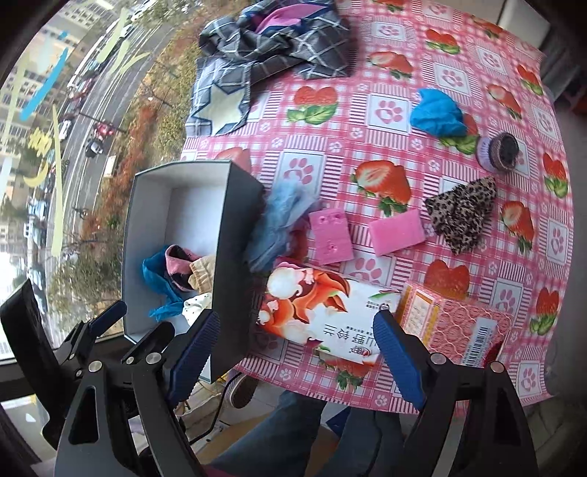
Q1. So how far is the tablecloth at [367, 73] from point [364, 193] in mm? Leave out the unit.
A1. 230

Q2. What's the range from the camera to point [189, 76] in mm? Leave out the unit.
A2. 1639

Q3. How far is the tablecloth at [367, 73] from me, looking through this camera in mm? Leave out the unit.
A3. 288

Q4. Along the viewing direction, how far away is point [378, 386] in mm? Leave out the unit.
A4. 269

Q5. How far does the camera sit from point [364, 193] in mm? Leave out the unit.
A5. 293

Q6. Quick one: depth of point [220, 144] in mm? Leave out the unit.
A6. 359

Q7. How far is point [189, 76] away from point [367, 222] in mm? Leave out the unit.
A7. 2536

